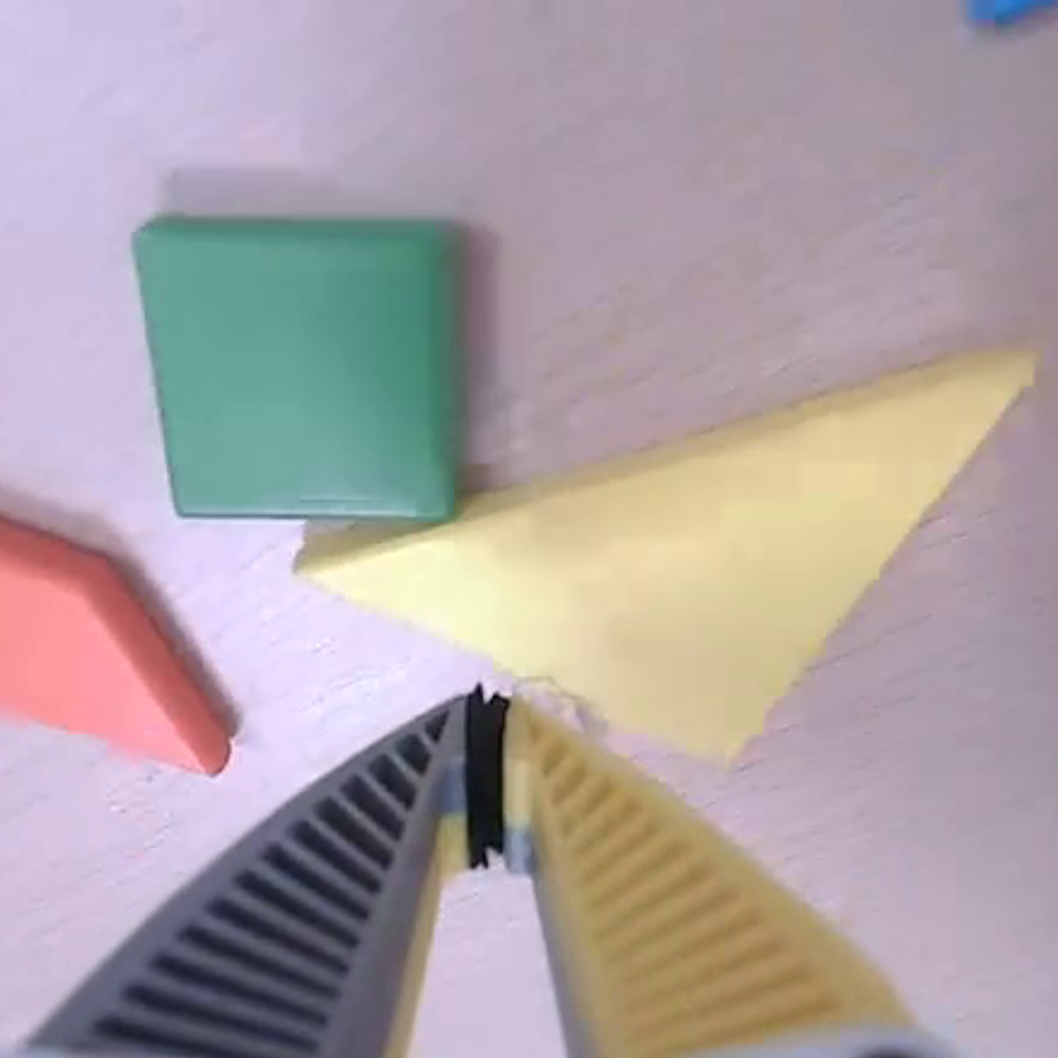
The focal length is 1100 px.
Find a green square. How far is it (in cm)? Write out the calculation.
Position in the image: (300, 363)
Edge pixels: (153, 368), (464, 368)
Size in pixels = 464 − 153 = 311 px
True size ≈ 3.5 cm
Depth = focal length × true size ÷ size in pixels = 1100 × 3.5 ÷ 311 = 12.4 cm
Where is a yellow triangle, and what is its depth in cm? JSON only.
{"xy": [692, 568], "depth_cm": 14.5}
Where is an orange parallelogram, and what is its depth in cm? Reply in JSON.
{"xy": [3, 617], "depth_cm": 13.9}
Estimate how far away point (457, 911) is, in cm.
17.5
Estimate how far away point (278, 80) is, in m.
0.115
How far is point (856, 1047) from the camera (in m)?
0.075
